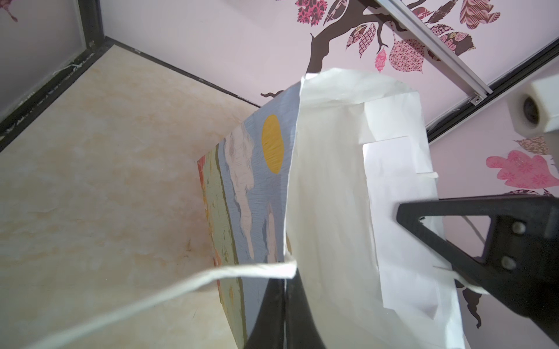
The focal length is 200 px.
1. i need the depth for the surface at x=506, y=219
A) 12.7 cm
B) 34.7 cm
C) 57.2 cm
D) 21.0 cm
A)
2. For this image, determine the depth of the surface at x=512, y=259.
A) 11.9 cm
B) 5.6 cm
A)
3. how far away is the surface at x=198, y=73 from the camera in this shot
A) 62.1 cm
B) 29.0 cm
A)
